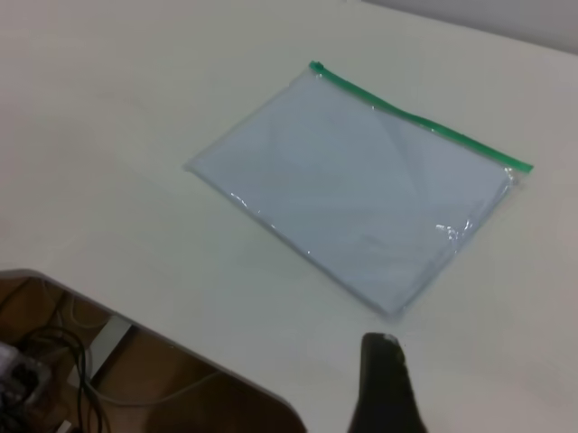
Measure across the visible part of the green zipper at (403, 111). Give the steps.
Physical size ≈ 31.0 cm
Endpoints: (308, 66), (528, 172)
Apparent size = sqrt((528 - 308)^2 + (172 - 66)^2) = 244 px
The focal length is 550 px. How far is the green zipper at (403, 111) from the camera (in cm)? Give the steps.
Depth = focal length * physical size / apparent size = 550 * 31.0 / 244 = 69.9 cm
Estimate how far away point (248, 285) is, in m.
0.566
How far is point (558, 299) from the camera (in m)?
0.524
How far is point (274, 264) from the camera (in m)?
0.576
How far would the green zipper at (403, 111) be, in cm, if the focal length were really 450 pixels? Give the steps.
Depth = focal length * physical size / apparent size = 450 * 31.0 / 244 = 57.2 cm
